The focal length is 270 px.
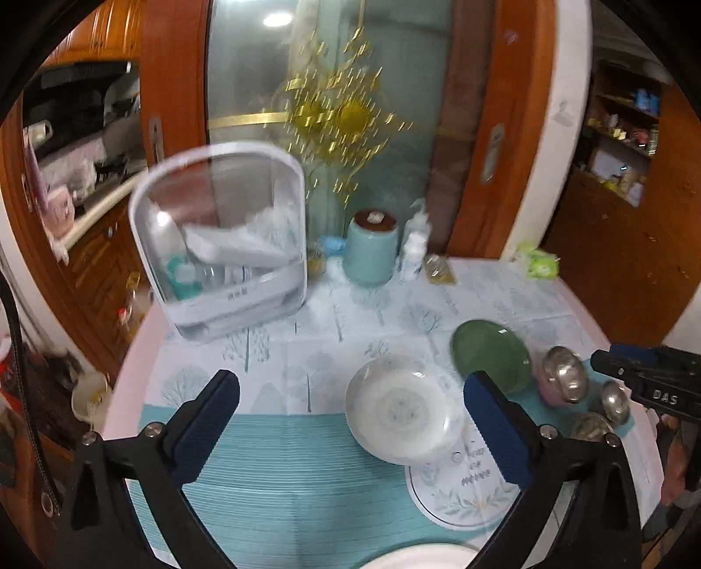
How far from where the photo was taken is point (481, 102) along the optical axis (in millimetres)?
449

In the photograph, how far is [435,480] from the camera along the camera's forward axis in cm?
28.8

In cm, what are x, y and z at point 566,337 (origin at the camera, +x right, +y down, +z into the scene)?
(53.3, 10.0, 49.7)

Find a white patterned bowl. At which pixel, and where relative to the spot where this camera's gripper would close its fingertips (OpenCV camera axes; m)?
(401,409), offset (0.078, 0.133, 0.240)

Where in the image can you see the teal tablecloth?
(285, 473)

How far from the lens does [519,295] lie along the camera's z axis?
1.972ft

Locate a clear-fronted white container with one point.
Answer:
[224,245]

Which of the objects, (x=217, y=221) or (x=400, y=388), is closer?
(x=217, y=221)

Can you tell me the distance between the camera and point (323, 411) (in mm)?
362

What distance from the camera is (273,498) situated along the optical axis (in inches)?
10.17

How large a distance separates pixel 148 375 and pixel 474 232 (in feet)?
2.71

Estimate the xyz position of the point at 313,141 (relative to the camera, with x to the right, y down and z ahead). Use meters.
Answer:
(-0.075, -0.327, 0.497)

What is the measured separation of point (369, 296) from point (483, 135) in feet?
1.56

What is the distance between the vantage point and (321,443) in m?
0.33

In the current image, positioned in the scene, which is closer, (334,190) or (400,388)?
(400,388)

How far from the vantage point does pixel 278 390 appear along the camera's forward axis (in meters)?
0.38

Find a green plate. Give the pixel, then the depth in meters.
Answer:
(491, 350), 0.460 meters

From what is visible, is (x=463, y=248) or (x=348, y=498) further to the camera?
(x=463, y=248)

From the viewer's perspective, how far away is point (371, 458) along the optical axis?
0.31m

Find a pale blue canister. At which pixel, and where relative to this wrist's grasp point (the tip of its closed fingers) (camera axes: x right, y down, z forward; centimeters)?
[373,250], offset (4.7, -12.6, 38.7)

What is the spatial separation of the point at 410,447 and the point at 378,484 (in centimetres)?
7.1

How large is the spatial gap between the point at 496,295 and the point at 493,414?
0.60m
